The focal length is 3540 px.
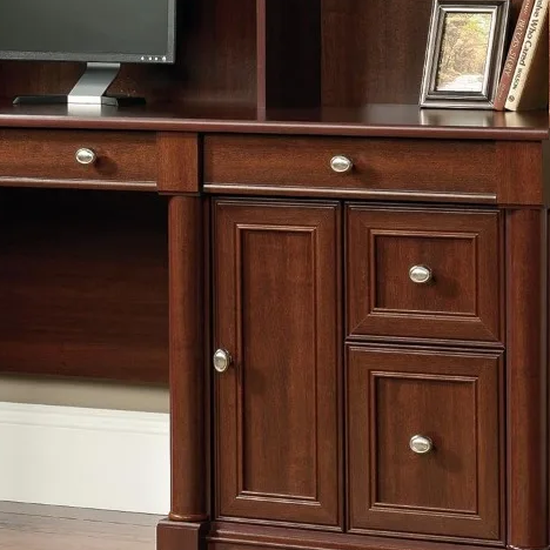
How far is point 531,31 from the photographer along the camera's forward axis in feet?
21.1

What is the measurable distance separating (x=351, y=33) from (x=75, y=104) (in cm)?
57

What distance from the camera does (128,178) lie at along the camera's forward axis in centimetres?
630

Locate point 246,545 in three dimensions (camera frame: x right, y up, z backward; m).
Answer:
(-0.05, -0.48, -6.30)

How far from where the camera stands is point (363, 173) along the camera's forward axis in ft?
19.7

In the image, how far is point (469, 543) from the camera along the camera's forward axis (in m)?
6.02

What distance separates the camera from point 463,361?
5.97 metres

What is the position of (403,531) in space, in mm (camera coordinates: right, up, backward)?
(221, -441, -6101)

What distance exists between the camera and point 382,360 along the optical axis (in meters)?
6.08

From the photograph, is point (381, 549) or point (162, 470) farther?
point (162, 470)

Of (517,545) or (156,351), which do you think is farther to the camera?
(156,351)

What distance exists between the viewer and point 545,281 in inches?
229

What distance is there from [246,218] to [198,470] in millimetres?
469

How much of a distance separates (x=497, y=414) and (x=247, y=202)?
619mm

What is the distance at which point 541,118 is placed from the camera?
6183 mm

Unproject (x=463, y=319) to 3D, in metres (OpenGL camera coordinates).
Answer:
(0.32, -0.07, -5.96)

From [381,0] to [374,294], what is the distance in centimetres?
105

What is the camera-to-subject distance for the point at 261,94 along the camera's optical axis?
6615 millimetres

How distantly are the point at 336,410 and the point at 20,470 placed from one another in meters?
1.60

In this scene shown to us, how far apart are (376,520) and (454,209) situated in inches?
23.2

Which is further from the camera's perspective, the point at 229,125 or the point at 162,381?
the point at 162,381
